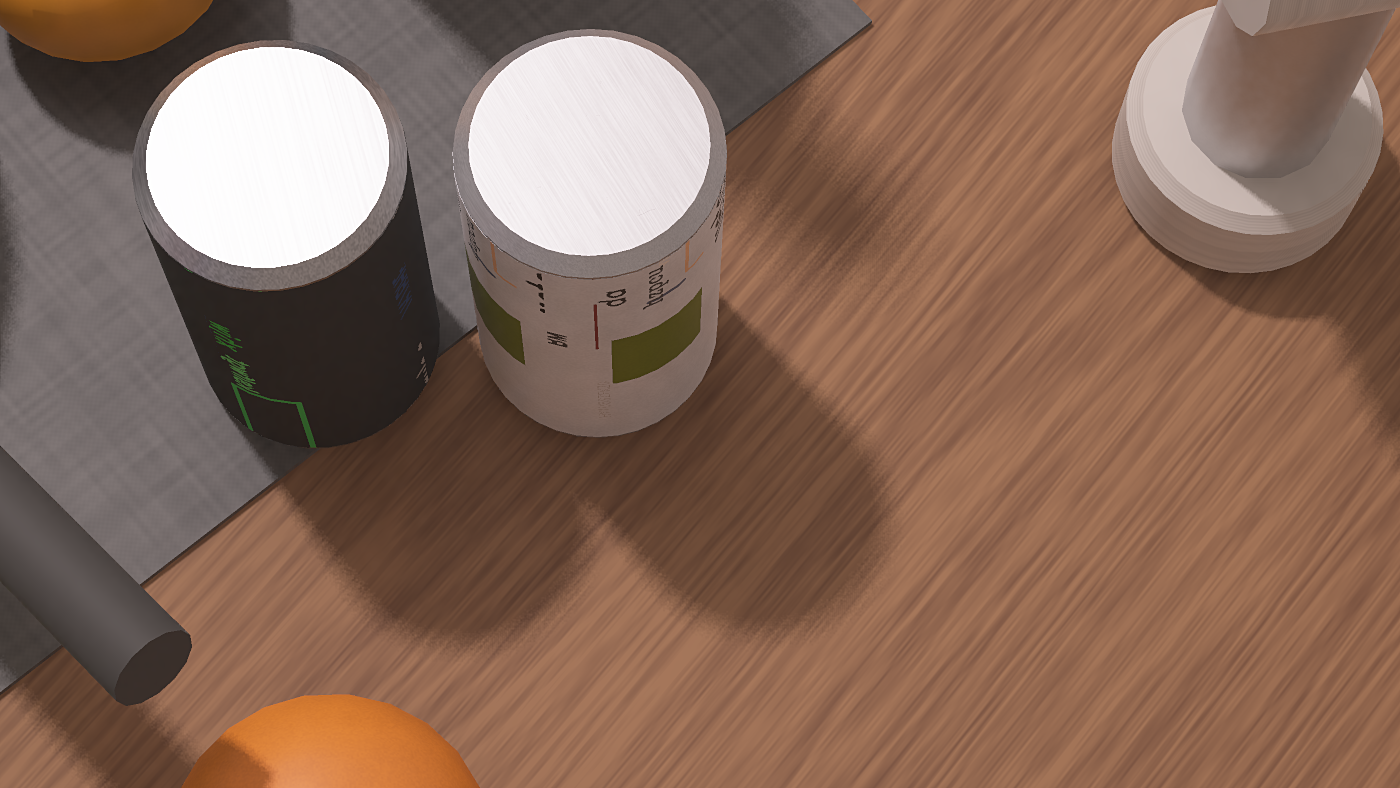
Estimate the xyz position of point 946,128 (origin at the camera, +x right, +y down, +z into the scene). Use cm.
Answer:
(7.1, -7.6, 83.6)

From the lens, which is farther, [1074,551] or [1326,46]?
[1074,551]

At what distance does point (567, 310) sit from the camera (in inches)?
27.89

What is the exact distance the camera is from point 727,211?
0.826m

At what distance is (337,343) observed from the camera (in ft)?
2.382

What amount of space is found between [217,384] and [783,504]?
15.7 cm

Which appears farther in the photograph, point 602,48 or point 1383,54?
point 1383,54

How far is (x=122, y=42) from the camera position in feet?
2.622

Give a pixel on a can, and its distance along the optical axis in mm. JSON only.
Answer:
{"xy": [291, 240], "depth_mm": 686}

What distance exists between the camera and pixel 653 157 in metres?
0.695

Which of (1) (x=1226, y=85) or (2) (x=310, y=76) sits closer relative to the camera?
(2) (x=310, y=76)

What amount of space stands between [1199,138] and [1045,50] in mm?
71

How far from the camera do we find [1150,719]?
0.776m

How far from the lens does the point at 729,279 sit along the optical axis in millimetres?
819

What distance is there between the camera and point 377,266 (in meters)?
0.703

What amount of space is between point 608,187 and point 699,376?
114 mm

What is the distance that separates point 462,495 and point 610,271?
129 millimetres

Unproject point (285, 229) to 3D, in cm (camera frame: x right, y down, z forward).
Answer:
(-9.8, -3.9, 68.7)
